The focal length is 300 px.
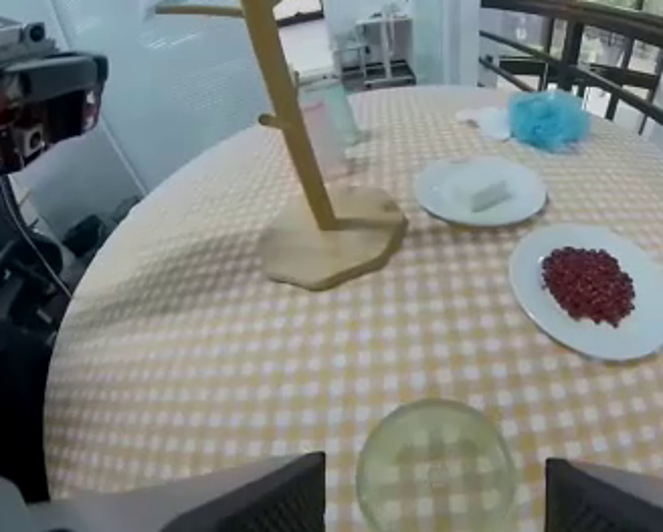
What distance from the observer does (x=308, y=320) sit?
0.268 meters

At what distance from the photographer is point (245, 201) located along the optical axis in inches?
18.03

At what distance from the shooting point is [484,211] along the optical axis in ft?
0.981

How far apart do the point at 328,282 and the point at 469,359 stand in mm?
145

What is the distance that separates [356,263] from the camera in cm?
28.8

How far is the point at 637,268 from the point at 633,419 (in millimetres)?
153

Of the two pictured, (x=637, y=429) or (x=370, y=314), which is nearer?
(x=637, y=429)

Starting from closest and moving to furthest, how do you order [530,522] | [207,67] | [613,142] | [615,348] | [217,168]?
[530,522] < [615,348] < [613,142] < [217,168] < [207,67]

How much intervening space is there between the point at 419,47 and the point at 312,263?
2.576 m

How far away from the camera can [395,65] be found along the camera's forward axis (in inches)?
162.88

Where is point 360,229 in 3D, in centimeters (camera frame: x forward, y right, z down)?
(32.2, 2.9, -3.8)

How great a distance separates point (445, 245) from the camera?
0.283 meters

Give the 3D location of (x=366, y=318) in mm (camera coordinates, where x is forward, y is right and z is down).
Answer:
(250, 28, 43)

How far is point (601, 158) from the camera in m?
0.333

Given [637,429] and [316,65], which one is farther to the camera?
[316,65]

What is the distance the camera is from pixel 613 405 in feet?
0.427

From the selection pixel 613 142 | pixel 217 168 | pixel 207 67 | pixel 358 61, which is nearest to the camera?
pixel 613 142

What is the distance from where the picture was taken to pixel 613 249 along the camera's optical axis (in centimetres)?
21.2

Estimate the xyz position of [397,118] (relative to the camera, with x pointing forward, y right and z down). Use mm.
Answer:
(559, 111, -284)

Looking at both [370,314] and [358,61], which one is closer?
[370,314]

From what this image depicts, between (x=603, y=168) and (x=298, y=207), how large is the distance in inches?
16.61

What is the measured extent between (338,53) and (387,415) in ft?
17.455

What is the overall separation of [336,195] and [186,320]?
21.7 cm
